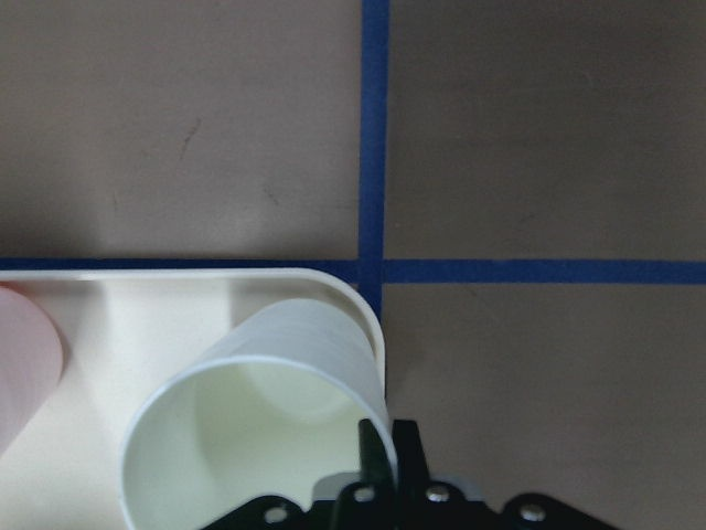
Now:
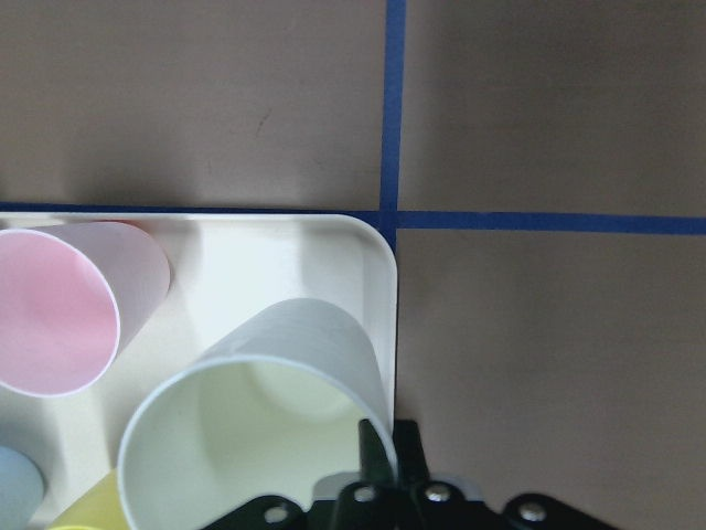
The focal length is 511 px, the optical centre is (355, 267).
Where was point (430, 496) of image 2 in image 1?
on the gripper
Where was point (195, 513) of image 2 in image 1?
moved
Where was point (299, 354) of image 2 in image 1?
moved
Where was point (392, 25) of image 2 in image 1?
out of view
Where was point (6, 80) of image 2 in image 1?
out of view
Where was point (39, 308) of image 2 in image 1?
out of view
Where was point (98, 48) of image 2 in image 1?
out of view
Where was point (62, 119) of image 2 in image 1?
out of view
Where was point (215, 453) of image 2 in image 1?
moved
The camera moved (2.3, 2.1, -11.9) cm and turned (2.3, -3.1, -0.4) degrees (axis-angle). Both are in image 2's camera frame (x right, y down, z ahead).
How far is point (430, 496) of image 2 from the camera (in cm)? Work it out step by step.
Same point in image 1: it moves with the camera, so can't triangulate
Depth by eye ≈ 11.2 cm
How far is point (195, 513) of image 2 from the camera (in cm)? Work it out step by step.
Same point in image 1: it moved, so can't triangulate
Depth by eye ≈ 16.6 cm
